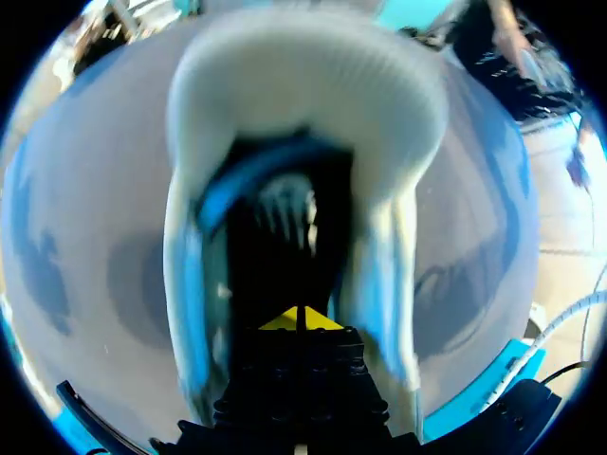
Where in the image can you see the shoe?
(303, 66)

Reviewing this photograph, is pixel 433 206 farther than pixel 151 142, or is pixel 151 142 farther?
pixel 433 206

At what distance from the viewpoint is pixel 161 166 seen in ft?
0.380

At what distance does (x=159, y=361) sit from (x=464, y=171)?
14.46 inches

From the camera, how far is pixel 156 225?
11.5cm

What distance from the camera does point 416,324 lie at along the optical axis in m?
0.154

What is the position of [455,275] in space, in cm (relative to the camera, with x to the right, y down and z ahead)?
(16.4, 4.6, 16.4)

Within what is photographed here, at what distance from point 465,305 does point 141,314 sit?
32.9cm

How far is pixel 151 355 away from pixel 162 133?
185 millimetres

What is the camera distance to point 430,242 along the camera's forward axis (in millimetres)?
156

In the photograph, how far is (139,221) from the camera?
0.368 ft

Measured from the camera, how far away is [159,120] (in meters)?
0.114

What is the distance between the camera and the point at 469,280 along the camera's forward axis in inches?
6.70

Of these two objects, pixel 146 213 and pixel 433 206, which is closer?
pixel 146 213

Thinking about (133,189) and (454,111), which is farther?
(454,111)

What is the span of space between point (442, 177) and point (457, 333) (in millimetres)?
189

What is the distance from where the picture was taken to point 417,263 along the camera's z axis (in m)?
0.152

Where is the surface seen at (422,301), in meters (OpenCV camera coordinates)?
(0.112, 0.065, 0.154)
